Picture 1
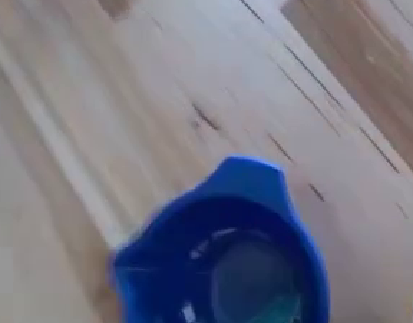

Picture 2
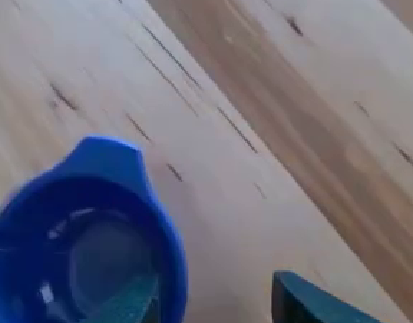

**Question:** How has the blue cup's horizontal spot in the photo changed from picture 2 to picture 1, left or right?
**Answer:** right

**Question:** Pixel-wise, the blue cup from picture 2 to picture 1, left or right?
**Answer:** right

